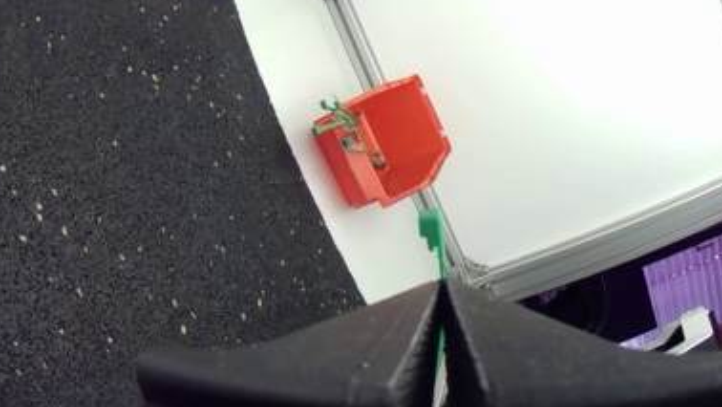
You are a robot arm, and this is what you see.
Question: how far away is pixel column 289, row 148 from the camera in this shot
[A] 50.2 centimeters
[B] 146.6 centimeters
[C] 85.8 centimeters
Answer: [A] 50.2 centimeters

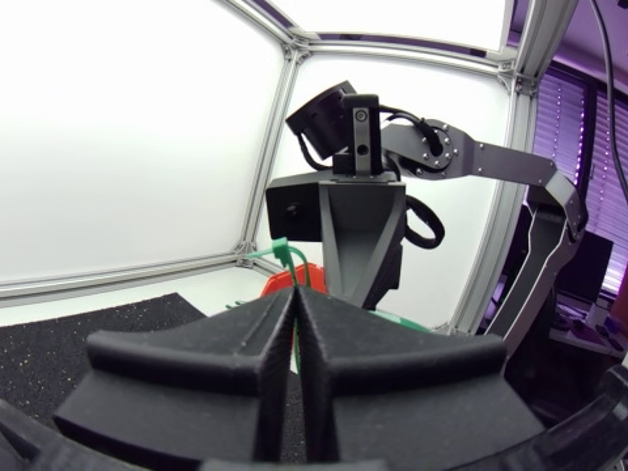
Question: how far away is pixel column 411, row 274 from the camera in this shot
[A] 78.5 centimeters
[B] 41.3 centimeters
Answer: [A] 78.5 centimeters

